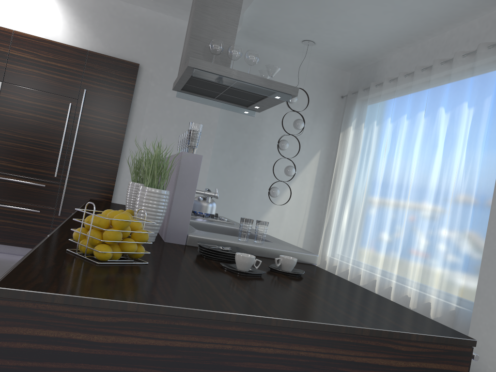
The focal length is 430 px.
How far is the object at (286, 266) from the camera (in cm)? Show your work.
Opposite edges: (269, 264), (303, 273)
Physical size ≈ 15.1 cm
Size in the image = √((303 − 269)² + (273 − 264)²) = 35 px
Depth = focal length × physical size / size in the image = 430 × 15.1 / 35 = 185.5 cm
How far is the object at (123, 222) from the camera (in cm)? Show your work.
Opposite edges: (112, 220), (131, 220)
Physical size ≈ 6.4 cm
Size in the image = 131 − 112 = 19 px
Depth = focal length × physical size / size in the image = 430 × 6.4 / 19 = 144.8 cm
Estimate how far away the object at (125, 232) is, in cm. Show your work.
Opposite edges: (129, 226), (122, 238)
Physical size ≈ 4.6 cm
Size in the image = √((129 − 122)² + (238 − 226)²) = 14 px
Depth = focal length × physical size / size in the image = 430 × 4.6 / 14 = 141.3 cm
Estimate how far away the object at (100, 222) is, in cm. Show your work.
Opposite edges: (91, 224), (110, 224)
Physical size ≈ 6.0 cm
Size in the image = 110 − 91 = 19 px
Depth = focal length × physical size / size in the image = 430 × 6.0 / 19 = 135.8 cm
